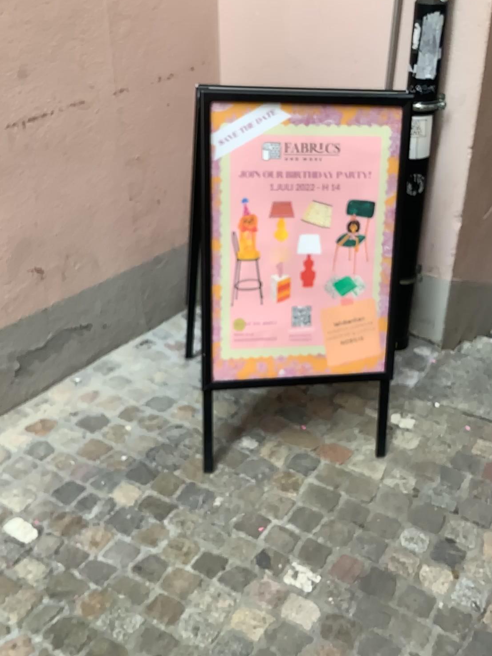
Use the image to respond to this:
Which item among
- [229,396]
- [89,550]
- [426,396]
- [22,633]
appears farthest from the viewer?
[426,396]

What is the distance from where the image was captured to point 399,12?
97.5 inches

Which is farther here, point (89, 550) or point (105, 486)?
point (105, 486)

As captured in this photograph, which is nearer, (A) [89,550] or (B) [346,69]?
(A) [89,550]

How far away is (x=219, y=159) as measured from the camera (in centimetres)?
209

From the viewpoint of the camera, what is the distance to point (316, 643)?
1733 millimetres

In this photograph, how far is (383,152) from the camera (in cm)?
218

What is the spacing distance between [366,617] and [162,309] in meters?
1.68

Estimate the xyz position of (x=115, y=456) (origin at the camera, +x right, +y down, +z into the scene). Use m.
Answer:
(-0.42, 0.41, 2.31)

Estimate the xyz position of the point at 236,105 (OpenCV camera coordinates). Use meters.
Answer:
(-0.03, -0.64, 2.08)

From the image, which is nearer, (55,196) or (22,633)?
(22,633)

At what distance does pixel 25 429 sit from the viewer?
2.40m

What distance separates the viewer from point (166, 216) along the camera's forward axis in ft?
9.64

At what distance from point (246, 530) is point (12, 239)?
1.15m

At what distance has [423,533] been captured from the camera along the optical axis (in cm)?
209

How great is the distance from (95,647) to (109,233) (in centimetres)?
148

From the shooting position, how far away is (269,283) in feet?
7.21

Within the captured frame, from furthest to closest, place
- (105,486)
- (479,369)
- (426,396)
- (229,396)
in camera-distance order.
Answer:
(479,369)
(426,396)
(229,396)
(105,486)

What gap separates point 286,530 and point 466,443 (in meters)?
0.81

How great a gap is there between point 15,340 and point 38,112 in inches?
29.2

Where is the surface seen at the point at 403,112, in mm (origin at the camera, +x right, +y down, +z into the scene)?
(528, -723, 2411)

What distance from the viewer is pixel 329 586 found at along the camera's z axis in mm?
1884

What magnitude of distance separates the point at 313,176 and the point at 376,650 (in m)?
1.30
